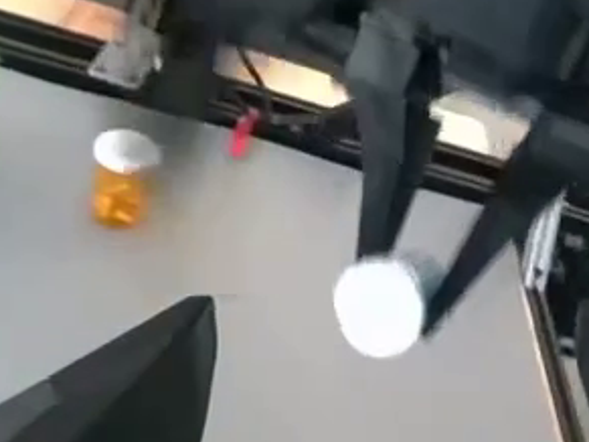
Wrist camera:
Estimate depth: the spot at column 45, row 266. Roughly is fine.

47 centimetres.

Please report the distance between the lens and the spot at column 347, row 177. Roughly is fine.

64 centimetres.

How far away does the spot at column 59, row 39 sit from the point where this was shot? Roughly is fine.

67 centimetres.

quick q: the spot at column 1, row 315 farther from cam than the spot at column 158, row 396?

Yes.

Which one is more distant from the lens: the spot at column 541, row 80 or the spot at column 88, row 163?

The spot at column 88, row 163.

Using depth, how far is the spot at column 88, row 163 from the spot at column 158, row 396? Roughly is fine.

50 centimetres.

